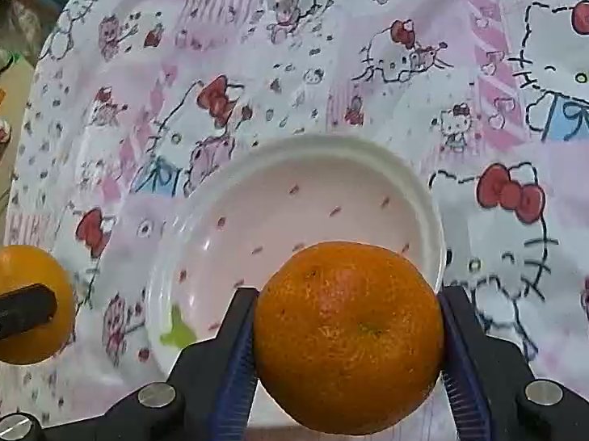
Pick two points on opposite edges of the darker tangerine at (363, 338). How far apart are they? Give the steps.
True size ≈ 3.9 cm
Edges: (253, 338), (443, 338)
Apparent size = 443 - 253 = 190 px
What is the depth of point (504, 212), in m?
0.272
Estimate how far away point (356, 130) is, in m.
0.360
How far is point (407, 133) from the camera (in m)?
0.340
